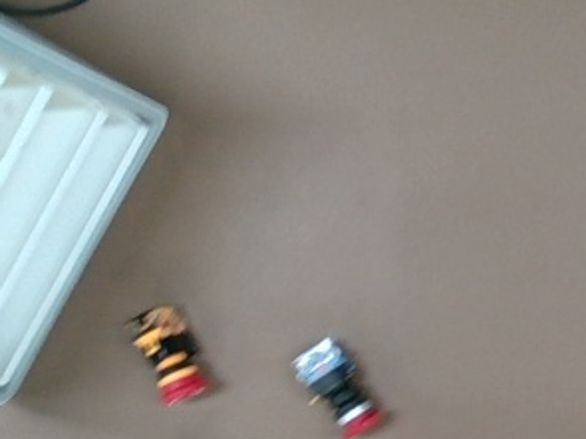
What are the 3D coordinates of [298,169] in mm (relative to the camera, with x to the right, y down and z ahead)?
(7, -40, 646)

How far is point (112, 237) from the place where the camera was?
0.685 meters

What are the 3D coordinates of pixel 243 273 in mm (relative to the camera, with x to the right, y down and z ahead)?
(-39, 45, 652)

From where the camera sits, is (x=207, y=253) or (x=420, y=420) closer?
(x=420, y=420)

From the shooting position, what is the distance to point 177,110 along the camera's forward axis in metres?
0.676

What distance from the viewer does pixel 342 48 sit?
642 millimetres

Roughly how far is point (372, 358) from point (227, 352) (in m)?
0.122

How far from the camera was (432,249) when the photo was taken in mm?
612

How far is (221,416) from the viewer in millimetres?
649

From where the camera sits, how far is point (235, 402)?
2.122ft

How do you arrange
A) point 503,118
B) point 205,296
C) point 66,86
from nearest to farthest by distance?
1. point 66,86
2. point 503,118
3. point 205,296

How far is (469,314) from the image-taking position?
1.971ft

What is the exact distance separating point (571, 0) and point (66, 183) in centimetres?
41.2

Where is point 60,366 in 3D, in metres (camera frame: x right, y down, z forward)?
(-0.195, 0.127, 0.690)

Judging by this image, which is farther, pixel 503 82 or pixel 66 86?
pixel 503 82

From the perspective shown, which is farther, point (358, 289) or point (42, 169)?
point (358, 289)

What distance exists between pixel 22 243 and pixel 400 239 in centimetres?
28.2

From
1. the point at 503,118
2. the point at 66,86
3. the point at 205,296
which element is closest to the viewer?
the point at 66,86

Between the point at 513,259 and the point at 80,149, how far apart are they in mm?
337

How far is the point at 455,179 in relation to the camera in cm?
61.1

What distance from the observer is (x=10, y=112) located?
0.515 m

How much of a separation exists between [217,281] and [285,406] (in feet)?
0.386

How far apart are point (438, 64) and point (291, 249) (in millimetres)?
191
